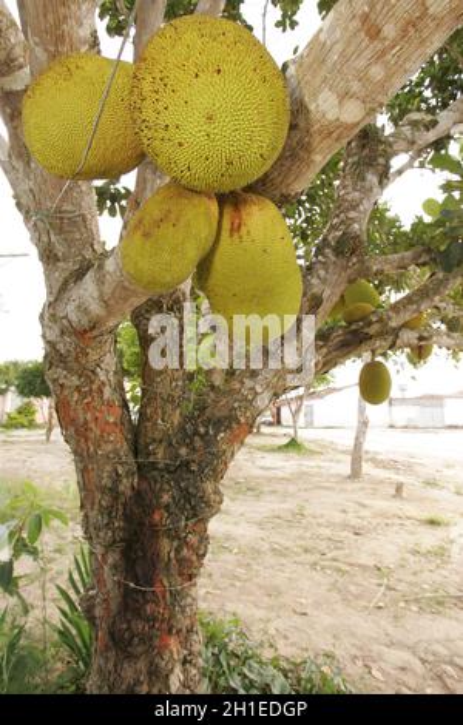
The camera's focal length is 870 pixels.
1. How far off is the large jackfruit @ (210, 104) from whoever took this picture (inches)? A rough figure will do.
It's about 75 in away.
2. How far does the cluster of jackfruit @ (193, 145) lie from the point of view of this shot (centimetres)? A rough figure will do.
About 191 cm from the camera.
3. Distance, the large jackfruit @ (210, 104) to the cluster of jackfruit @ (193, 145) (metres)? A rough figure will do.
Estimated: 0.10 m.
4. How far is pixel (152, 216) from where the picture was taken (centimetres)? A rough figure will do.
It's about 203 cm away.
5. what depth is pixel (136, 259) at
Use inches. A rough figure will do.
81 in.
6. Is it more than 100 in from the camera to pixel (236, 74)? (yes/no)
No.
